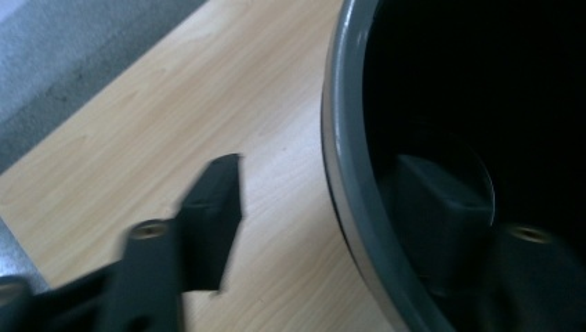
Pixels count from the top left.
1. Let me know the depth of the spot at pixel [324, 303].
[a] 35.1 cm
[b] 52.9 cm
a
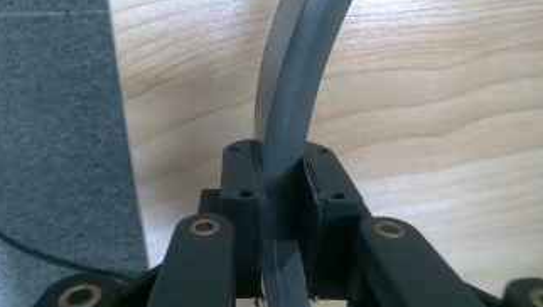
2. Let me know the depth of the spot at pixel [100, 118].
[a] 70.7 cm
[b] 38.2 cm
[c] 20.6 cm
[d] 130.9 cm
a
